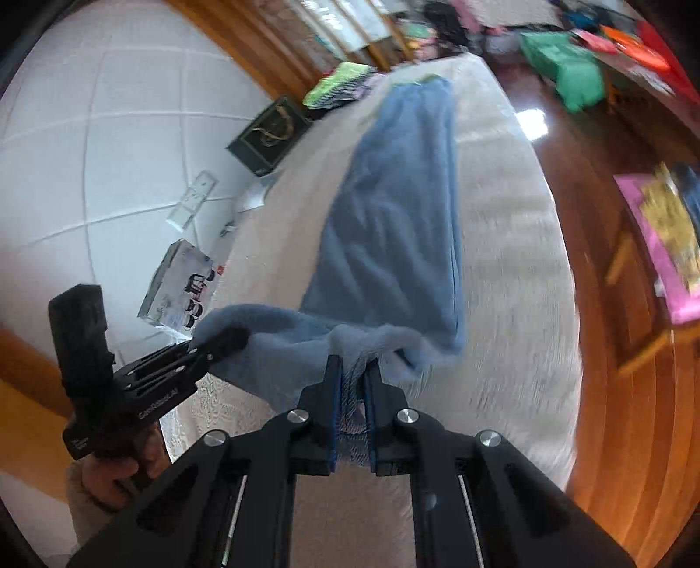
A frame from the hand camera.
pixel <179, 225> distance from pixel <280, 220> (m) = 0.54
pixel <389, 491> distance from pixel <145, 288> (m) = 0.92
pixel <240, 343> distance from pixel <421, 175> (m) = 0.34
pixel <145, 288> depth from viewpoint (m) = 0.72
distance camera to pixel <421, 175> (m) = 0.36
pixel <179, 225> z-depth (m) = 0.83
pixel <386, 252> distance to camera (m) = 0.34
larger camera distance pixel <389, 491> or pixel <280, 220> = pixel <280, 220>
